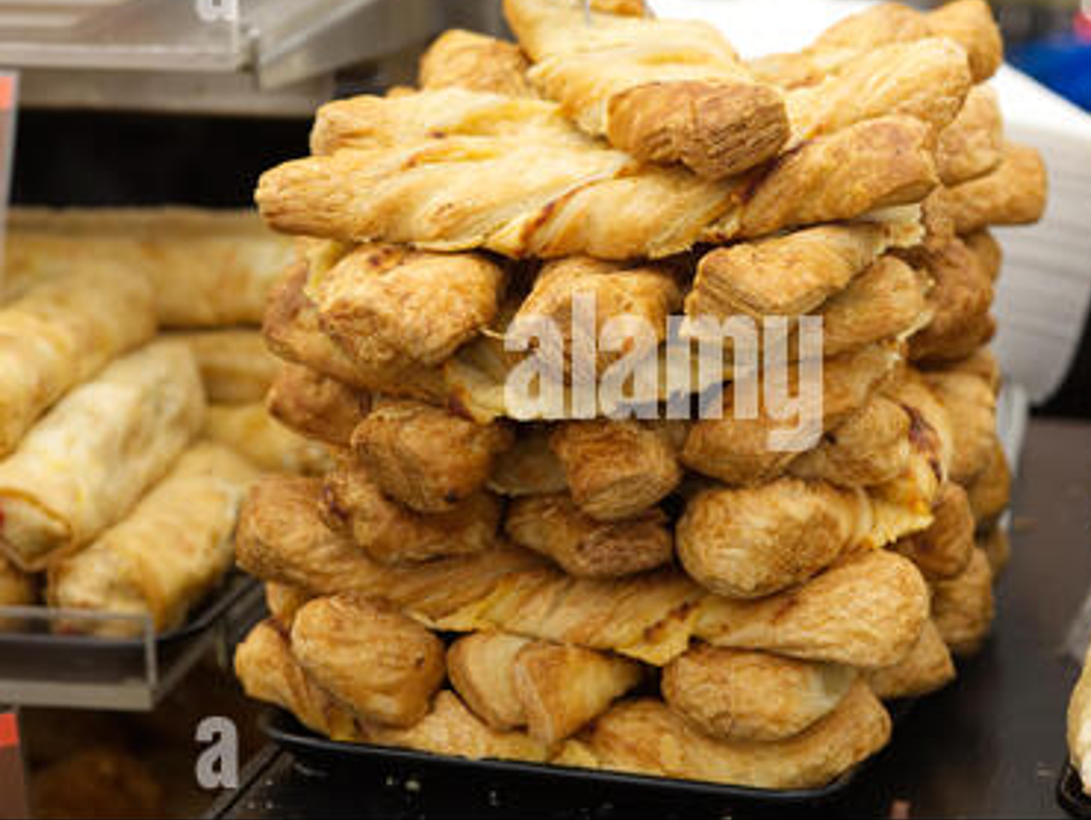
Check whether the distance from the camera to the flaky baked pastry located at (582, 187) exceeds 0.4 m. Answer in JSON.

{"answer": true}

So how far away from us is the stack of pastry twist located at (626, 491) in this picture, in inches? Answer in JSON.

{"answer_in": 29.1}

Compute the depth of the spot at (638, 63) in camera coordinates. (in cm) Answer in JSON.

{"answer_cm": 79.5}

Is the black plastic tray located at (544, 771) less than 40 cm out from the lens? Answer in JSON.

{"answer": false}

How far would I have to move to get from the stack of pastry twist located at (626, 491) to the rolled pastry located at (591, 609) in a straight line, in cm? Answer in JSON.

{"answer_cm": 5.4}

